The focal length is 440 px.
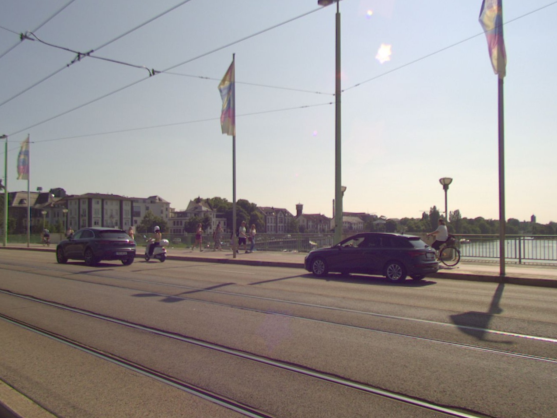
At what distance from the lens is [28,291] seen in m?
9.68

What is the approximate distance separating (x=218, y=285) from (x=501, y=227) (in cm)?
895

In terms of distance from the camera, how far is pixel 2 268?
16.1 metres

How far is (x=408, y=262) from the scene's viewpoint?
12.2 metres

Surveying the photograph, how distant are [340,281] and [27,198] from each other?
35.6m

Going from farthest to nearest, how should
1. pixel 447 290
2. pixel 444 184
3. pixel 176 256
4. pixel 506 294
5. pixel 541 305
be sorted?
pixel 176 256 → pixel 444 184 → pixel 447 290 → pixel 506 294 → pixel 541 305

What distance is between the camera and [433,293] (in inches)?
404

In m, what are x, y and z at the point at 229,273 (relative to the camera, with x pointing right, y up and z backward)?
(-1.72, -2.19, -15.17)

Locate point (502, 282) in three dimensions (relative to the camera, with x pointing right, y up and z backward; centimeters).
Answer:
(661, -211, -1297)

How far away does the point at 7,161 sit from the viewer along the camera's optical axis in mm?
42945

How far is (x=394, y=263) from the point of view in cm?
1244

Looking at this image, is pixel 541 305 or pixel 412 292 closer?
pixel 541 305

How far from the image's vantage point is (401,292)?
10.6m

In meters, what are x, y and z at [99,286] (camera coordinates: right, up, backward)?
(-4.28, -1.82, -10.36)

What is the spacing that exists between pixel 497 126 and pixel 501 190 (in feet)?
6.40

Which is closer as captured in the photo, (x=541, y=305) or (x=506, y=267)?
(x=541, y=305)

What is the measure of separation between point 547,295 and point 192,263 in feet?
50.5

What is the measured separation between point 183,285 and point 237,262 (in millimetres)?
9372

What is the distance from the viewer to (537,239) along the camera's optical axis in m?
17.0

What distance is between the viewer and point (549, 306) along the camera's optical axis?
8.47 metres

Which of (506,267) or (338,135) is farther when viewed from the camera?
(338,135)

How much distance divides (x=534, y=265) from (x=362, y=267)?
7.24 metres

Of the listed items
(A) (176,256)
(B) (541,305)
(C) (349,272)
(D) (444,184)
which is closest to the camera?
(B) (541,305)
